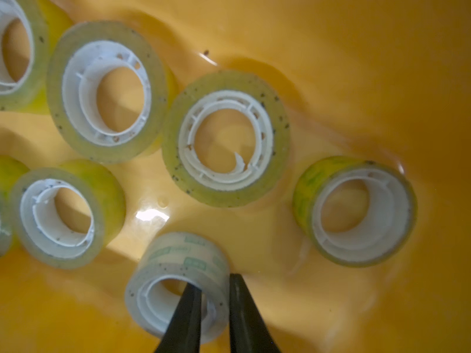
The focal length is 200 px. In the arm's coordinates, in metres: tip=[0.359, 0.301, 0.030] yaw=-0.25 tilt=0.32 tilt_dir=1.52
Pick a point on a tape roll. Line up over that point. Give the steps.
Tape roll: at (360, 246)
Spot straight below the gripper: (214, 286)
Error right in the image ~ 0.060 m
Error up in the image ~ 0.025 m
Image right, in the arm's axes = (cos(yaw), sin(yaw)) = (cos(-0.25), sin(-0.25)) = (0.969, -0.247)
Image up, in the arm's axes = (-sin(yaw), cos(yaw)) = (0.247, 0.969)
Move = error right * image right + error up * image up = 0.060 * (0.969, -0.247) + 0.025 * (0.247, 0.969) = (0.064, 0.009) m
Goal = tip + move = (0.359, 0.301) + (0.064, 0.009) = (0.423, 0.310) m
Distance to move = sqrt(0.064**2 + 0.009**2) = 0.065 m
Already lined up (within 0.02 m)? 0.065 >= 0.02, so no
